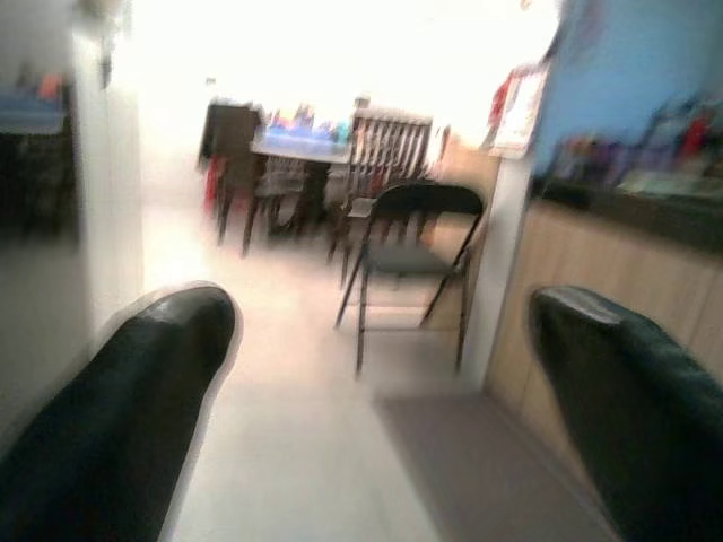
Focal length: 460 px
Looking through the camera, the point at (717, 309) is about 89 cm away.
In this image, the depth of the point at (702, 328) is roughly 91 cm.
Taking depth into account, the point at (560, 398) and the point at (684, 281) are 106 cm apart.
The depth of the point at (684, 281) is 95 cm.
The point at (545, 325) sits 10 cm from the camera.
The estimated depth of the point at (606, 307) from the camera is 8 cm.
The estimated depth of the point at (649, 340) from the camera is 7 cm.
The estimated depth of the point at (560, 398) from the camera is 9 cm.
